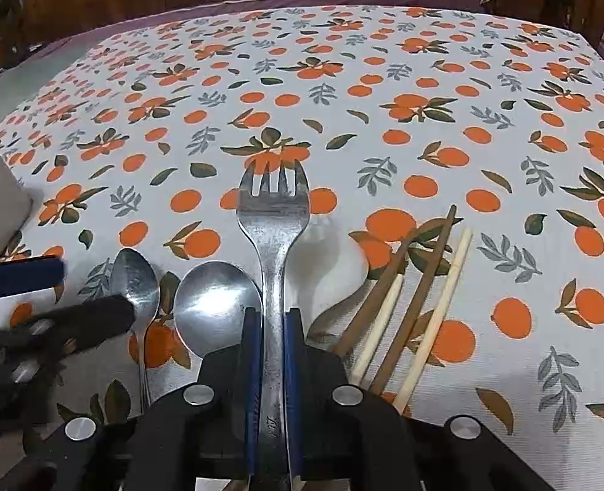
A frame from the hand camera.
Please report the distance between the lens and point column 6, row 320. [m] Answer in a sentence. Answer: Looking through the camera, point column 6, row 320 is about 0.191 m away.
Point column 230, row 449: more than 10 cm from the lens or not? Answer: no
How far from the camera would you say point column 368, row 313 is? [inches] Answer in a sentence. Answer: Looking through the camera, point column 368, row 313 is about 6.7 in away.
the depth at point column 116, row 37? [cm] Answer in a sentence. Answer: From where the picture was taken, point column 116, row 37 is about 59.5 cm away.
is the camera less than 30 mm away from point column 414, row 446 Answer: no
